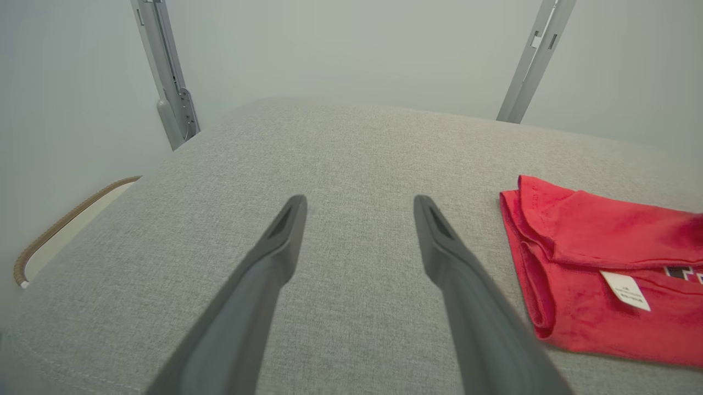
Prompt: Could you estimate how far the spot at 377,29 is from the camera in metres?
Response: 0.681 m

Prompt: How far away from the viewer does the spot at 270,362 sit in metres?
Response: 0.169 m

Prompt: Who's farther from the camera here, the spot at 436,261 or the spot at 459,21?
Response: the spot at 459,21

